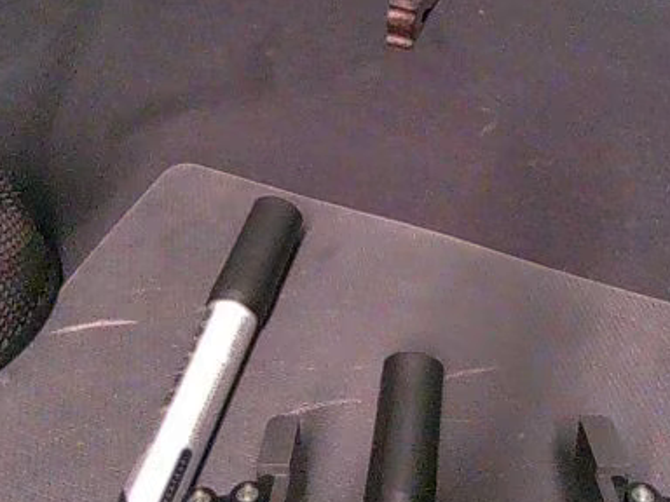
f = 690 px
From the camera's point of view, is pixel 430,142 or pixel 351,40 farther away? -> Pixel 351,40.
Between pixel 299,384 and pixel 599,124, what's the distance? -> 179 millimeters.
dist pixel 430,142 to pixel 316,373? -> 120 millimeters.
closer to camera: pixel 299,384 or pixel 599,124? -> Pixel 299,384.
What's the difference between how far pixel 564,168 is and how far pixel 316,373 is from the camera? -> 54 millimeters.
Estimate the camera's range to pixel 189,182. -> 285 millimeters.
How far is pixel 564,168 to pixel 189,182? -> 155 millimeters.
